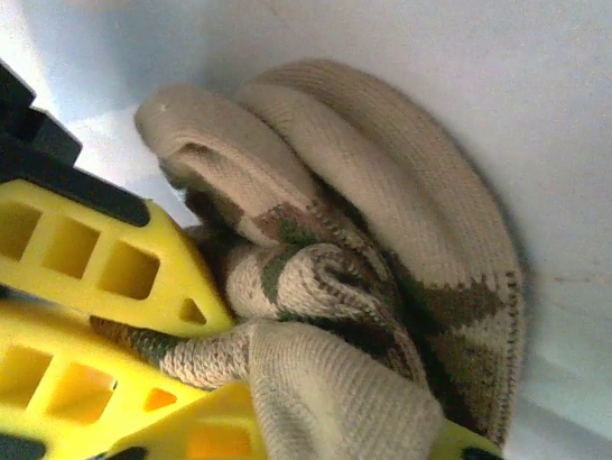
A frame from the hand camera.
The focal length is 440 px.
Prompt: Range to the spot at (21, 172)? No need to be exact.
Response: roughly 8 cm

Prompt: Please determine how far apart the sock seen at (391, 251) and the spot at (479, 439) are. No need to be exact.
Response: roughly 3 cm

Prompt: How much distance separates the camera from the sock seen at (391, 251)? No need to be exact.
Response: roughly 8 cm

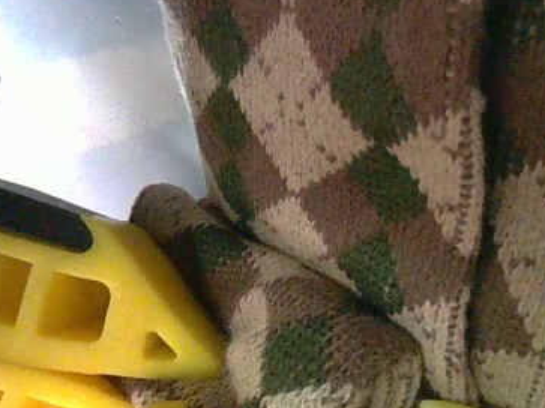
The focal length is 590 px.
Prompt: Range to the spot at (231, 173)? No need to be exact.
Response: roughly 12 cm

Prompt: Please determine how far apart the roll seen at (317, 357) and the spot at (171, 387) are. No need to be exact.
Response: roughly 3 cm

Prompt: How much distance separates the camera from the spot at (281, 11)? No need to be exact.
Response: roughly 9 cm

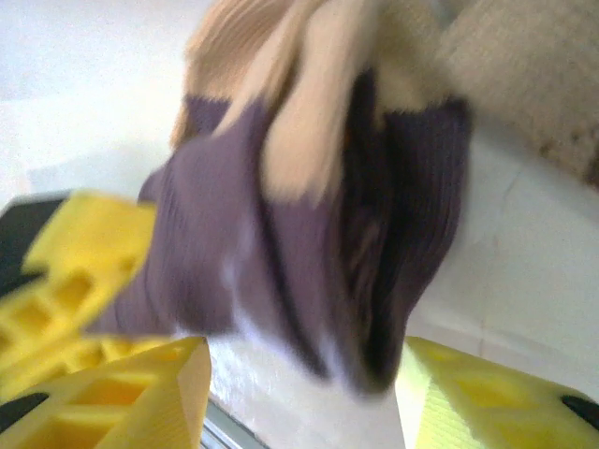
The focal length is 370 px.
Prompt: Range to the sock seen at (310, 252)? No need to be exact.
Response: roughly 6 cm

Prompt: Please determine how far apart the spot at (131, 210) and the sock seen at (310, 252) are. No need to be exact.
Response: roughly 8 cm

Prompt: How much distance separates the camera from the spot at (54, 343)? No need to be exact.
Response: roughly 10 cm

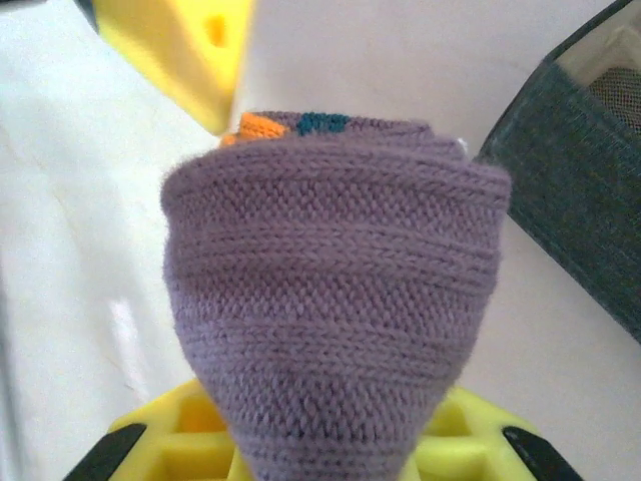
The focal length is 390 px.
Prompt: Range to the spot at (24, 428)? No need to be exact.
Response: roughly 23 cm

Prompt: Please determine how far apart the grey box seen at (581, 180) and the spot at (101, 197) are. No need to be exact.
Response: roughly 30 cm

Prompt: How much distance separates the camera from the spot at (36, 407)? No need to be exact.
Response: roughly 24 cm

